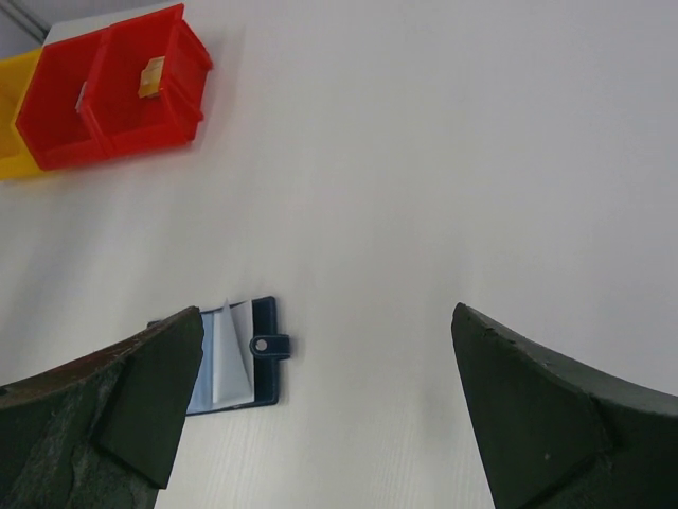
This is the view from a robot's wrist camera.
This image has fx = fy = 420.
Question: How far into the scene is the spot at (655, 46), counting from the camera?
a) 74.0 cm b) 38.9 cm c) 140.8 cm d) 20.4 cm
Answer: b) 38.9 cm

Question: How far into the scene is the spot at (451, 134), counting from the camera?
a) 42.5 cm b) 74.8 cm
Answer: a) 42.5 cm

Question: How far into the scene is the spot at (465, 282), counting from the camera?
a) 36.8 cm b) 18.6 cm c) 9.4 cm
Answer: a) 36.8 cm

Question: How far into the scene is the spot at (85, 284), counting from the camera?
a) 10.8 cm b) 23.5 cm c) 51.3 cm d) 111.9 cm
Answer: c) 51.3 cm

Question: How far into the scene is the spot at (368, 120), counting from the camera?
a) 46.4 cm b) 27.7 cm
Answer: a) 46.4 cm

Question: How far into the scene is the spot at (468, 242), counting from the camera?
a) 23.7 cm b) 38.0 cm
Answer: b) 38.0 cm

